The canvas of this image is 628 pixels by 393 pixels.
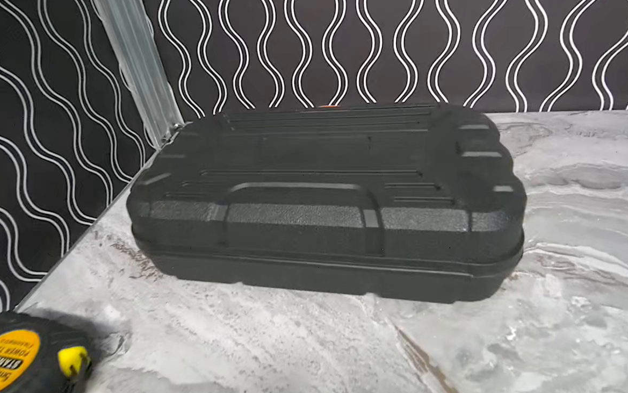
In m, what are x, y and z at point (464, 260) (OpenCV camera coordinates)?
(0.078, 0.032, 0.192)

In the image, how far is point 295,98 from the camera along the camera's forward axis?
19.30 inches

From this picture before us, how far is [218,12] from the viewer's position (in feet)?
1.468

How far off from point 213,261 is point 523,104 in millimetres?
399

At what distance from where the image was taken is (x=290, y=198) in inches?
8.33

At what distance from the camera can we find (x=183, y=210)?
0.218 metres

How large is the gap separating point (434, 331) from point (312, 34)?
0.353 meters

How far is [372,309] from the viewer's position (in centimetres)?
22.6

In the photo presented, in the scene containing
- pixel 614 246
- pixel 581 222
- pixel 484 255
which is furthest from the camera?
pixel 581 222

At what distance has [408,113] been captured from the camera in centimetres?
28.0

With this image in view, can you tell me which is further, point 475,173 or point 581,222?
point 581,222

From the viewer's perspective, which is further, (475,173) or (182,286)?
(182,286)

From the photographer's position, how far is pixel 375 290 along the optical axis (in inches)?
8.59

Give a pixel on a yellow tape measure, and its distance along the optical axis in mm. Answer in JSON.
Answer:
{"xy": [4, 374], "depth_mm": 171}

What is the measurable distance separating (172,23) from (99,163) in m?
0.188

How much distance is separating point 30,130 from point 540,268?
44.4cm

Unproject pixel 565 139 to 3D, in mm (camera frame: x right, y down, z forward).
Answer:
(232, -48, 356)

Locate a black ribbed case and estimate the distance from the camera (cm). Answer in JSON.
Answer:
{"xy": [325, 207], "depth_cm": 20.2}

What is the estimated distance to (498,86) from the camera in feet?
1.435
